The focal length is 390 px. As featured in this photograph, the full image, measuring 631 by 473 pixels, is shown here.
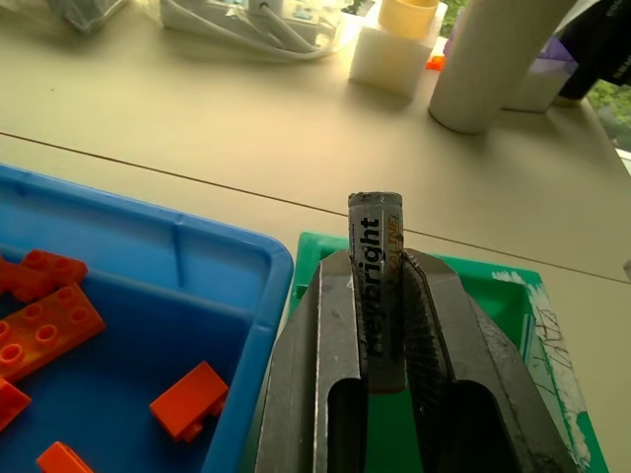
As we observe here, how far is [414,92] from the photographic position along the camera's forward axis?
448 mm

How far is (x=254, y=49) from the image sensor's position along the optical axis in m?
0.449

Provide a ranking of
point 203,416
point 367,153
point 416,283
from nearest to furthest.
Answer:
point 416,283 < point 203,416 < point 367,153

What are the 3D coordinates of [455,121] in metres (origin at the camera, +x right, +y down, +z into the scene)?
(0.156, -0.121, 0.417)

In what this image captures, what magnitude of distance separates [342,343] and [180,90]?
0.373 metres

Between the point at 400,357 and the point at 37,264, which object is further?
the point at 37,264

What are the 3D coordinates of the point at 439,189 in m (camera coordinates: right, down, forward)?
(0.118, -0.041, 0.355)

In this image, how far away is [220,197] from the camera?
0.974 ft

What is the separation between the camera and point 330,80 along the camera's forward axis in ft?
1.454

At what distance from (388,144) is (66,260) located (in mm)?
293

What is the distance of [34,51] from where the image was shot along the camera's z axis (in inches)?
14.53

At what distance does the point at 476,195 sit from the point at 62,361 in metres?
0.340

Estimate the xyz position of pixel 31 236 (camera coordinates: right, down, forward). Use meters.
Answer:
(-0.154, 0.001, 0.214)

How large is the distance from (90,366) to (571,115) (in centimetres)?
59.3

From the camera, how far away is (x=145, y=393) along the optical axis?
19.1cm

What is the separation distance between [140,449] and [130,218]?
0.349 ft

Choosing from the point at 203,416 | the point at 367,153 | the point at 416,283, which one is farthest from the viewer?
the point at 367,153

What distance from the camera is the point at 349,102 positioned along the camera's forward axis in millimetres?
421

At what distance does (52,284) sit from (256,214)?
136 millimetres

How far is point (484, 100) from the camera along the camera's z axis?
1.287ft

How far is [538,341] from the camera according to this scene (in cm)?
17.2

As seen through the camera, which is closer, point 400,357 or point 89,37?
point 400,357

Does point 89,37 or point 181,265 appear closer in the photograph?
point 181,265
